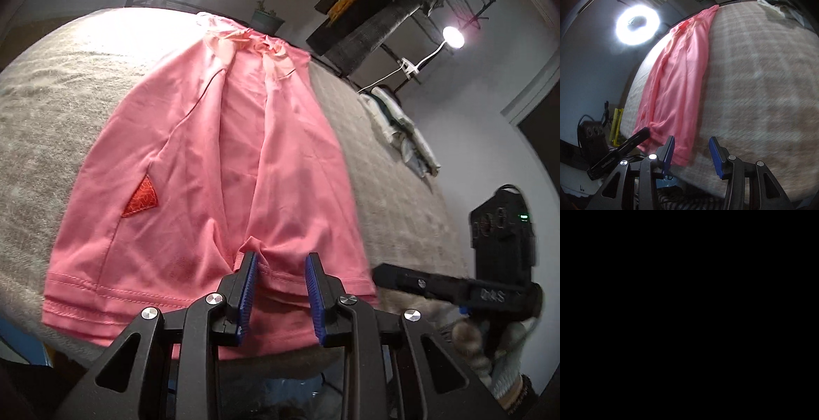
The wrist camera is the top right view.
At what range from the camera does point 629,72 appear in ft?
6.27

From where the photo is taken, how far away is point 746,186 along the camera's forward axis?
7.7 centimetres

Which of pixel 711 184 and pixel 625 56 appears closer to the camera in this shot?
pixel 711 184

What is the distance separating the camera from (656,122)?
213 mm

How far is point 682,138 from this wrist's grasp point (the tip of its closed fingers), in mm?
23

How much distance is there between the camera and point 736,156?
98mm

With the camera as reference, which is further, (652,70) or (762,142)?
(652,70)

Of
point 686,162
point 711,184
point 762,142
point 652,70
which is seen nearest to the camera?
point 762,142

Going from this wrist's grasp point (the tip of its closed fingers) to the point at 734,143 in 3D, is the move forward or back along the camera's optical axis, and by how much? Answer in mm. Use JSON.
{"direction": "back", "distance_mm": 24}

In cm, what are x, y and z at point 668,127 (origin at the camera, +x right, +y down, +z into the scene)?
(-4.1, 2.8, 17.9)

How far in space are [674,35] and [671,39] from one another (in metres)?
0.03

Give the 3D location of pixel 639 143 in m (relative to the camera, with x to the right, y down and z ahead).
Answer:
(-0.108, 0.066, 0.181)

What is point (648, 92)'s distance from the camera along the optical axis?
0.29 meters

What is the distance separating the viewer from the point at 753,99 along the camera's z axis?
10.5 centimetres

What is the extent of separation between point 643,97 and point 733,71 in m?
0.28

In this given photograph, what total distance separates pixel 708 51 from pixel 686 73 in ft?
0.22

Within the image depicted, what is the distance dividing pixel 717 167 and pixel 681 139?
84 millimetres

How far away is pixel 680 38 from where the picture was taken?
0.29 meters

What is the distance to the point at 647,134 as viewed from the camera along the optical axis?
0.658 ft

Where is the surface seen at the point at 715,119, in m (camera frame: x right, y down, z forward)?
(0.034, 0.011, 0.131)

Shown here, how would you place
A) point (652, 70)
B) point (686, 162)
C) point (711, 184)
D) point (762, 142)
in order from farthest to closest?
point (652, 70) > point (686, 162) > point (711, 184) > point (762, 142)

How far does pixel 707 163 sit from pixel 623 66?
2.51 metres

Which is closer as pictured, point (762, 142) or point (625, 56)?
point (762, 142)

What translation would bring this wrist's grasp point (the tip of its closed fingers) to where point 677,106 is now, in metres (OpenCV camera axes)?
(-0.024, -0.047, 0.050)

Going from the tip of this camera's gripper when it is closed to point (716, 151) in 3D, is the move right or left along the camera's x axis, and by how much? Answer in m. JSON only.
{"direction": "right", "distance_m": 0.023}

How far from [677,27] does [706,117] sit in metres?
0.53

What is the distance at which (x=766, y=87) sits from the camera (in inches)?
3.78
